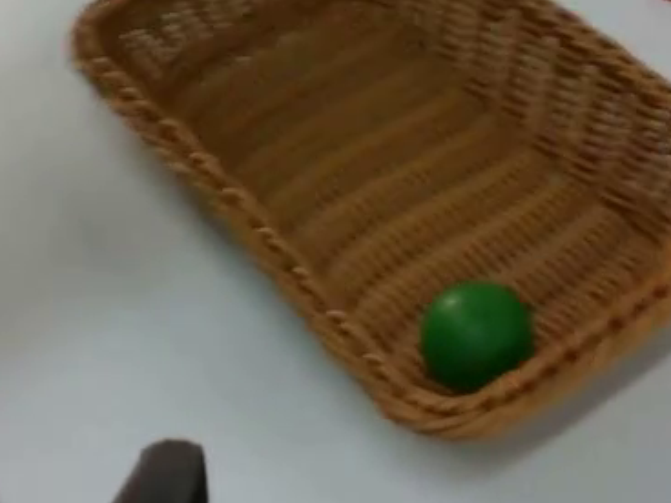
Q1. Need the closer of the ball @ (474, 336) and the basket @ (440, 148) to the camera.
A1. ball

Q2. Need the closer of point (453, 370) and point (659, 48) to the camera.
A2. point (453, 370)

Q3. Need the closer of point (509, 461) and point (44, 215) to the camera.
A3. point (509, 461)

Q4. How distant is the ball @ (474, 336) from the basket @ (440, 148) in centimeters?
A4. 14.0

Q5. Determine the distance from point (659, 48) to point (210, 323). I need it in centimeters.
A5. 28.8

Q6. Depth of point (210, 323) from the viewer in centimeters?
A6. 47.7

